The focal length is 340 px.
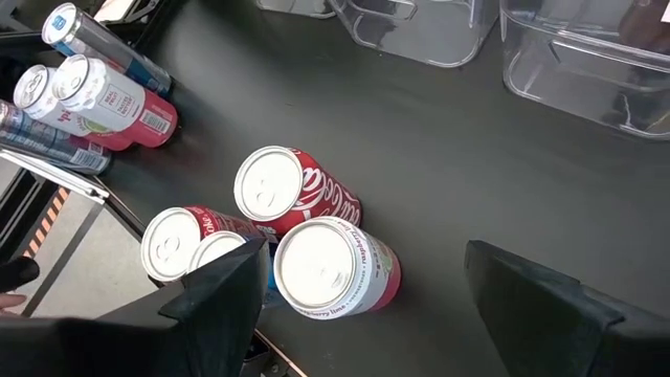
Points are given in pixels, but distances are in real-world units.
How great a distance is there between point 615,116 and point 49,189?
70.6cm

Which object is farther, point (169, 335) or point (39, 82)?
point (39, 82)

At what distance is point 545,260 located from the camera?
0.880 feet

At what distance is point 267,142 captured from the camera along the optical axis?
0.399 metres

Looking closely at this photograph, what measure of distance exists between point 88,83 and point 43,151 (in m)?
0.138

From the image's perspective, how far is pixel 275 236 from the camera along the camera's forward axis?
24.3 centimetres

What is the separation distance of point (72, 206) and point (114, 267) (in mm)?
142

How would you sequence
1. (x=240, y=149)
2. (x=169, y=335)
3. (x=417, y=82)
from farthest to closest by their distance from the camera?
(x=240, y=149), (x=417, y=82), (x=169, y=335)

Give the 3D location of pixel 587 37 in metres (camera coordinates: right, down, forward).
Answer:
(0.155, -0.095, 0.206)

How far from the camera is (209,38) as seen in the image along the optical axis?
0.486m

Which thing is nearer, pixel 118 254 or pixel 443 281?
pixel 443 281

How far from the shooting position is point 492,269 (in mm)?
90

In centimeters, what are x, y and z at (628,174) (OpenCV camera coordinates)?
(23.0, -1.4, 26.3)

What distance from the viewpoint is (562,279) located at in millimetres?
76

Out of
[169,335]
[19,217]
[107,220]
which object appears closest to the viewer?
[169,335]

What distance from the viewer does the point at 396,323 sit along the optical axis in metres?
0.296

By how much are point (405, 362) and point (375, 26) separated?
0.346 meters

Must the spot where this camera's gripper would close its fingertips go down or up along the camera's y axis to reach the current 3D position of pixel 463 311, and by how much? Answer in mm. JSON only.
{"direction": "down", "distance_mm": 81}

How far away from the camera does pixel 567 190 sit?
275 millimetres

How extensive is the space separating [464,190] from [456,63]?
5.13 inches

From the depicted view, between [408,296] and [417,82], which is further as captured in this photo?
[417,82]

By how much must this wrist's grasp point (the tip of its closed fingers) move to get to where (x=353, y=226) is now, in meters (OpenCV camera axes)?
(0.001, 0.004, 0.112)

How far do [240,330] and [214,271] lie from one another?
16 millimetres

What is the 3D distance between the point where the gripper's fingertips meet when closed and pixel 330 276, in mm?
95

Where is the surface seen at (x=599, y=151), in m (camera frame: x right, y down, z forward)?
(0.216, -0.033, 0.274)

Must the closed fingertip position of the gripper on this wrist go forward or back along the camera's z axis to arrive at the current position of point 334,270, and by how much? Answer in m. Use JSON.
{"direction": "forward", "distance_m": 0.088}

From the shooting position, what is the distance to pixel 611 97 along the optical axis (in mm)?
254
